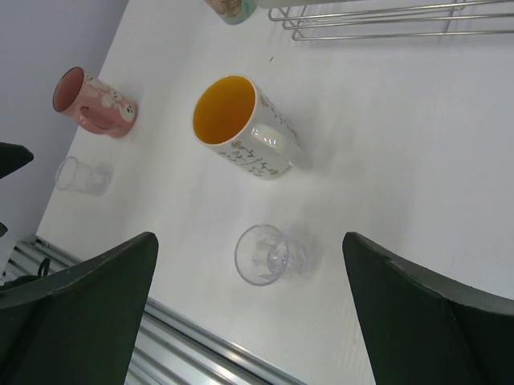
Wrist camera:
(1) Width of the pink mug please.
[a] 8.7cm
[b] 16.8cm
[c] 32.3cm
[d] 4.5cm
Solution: [a]
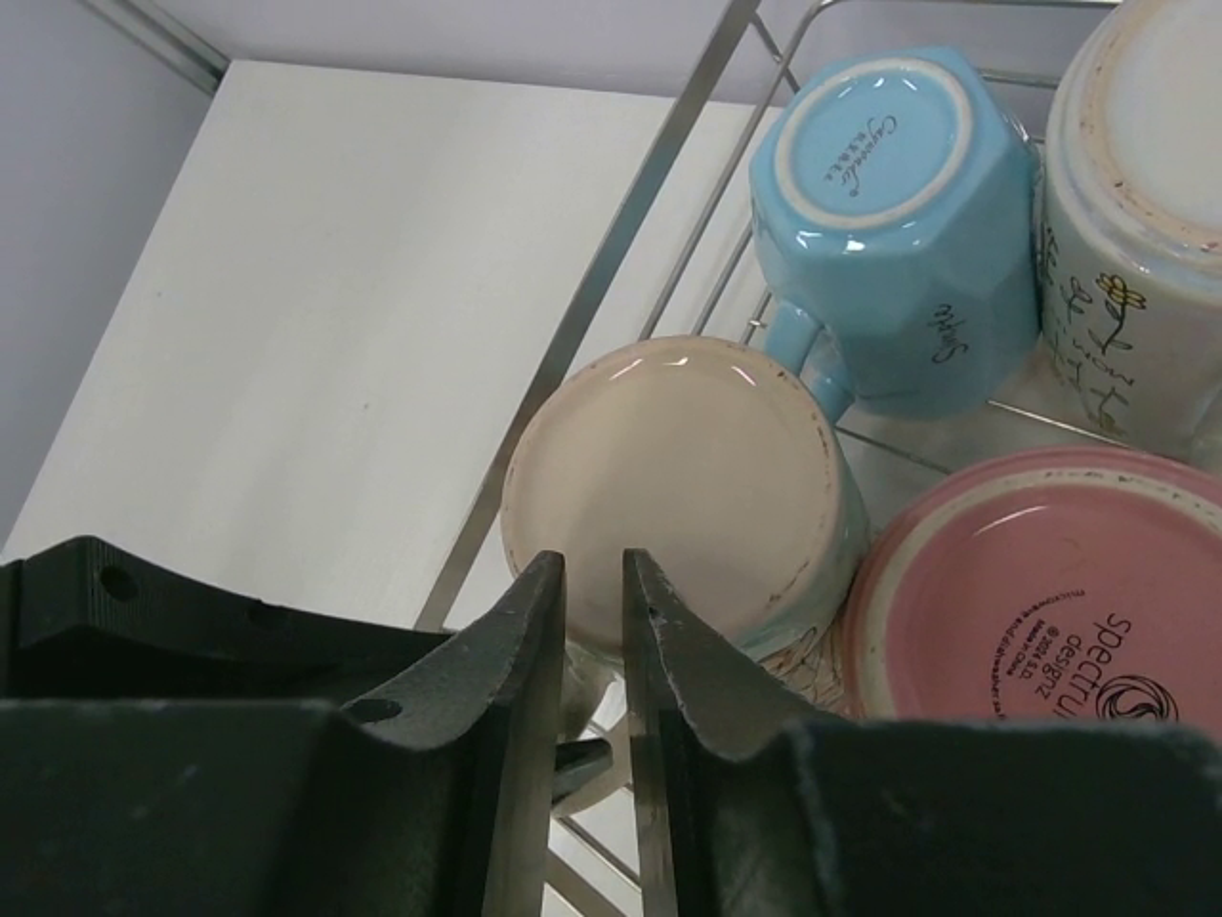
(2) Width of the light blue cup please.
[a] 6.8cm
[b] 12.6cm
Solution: [a]
